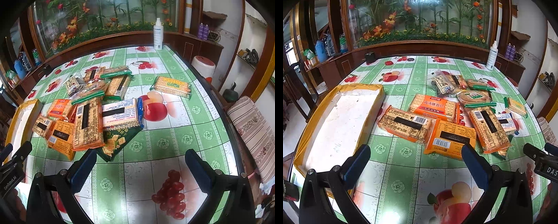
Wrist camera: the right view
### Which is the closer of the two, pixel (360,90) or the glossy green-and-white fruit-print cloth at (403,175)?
glossy green-and-white fruit-print cloth at (403,175)

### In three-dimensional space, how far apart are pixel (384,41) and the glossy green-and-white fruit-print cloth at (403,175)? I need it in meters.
1.315

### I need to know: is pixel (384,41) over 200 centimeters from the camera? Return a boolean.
false

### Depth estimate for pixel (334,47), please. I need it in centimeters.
90.7

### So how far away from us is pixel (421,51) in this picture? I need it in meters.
1.083

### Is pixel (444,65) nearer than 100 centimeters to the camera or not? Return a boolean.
true

